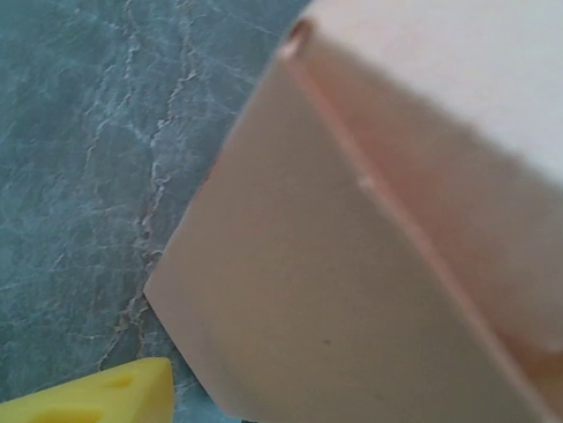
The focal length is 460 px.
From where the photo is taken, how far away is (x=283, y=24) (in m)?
0.179

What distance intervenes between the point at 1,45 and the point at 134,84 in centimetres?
3.7

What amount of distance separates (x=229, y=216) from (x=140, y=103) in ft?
0.292

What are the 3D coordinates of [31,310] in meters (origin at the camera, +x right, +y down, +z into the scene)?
(-0.061, 0.024, 0.108)

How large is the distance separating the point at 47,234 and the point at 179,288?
4.4cm

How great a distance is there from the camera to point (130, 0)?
0.481ft

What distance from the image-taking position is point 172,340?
0.122 meters

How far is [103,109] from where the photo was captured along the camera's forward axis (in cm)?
13.1

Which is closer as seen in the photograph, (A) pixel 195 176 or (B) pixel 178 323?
(B) pixel 178 323

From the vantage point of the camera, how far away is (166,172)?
0.136 meters

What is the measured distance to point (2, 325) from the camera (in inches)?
4.11

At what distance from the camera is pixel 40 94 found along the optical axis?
123mm

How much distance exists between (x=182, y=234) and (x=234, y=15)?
0.379ft

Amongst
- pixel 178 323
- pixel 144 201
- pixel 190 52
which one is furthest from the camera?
pixel 190 52

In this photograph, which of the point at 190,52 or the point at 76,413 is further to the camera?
the point at 190,52

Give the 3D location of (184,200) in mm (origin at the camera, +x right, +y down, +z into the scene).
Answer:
(-30, -3, 137)

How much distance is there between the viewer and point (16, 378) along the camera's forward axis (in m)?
0.103

